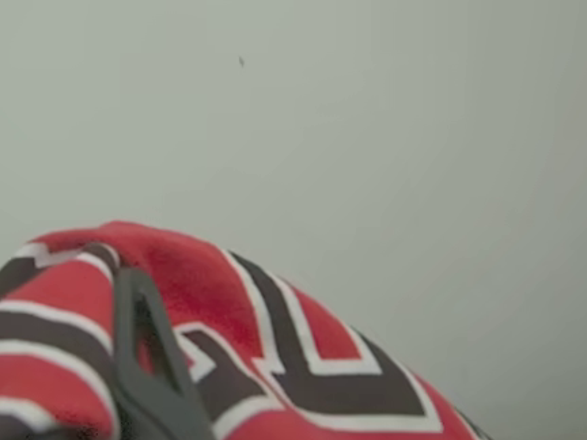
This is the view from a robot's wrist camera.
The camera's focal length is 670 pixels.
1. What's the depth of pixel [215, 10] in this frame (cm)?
I'd estimate 56.7 centimeters.
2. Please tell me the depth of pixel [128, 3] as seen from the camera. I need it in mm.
Approximately 553 millimeters.
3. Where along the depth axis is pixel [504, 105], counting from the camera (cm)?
Roughly 62.6 centimeters.
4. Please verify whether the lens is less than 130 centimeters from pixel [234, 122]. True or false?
true
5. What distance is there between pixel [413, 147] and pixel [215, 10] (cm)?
It's about 21.0 centimeters.
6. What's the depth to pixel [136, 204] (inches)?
That's 23.4 inches.
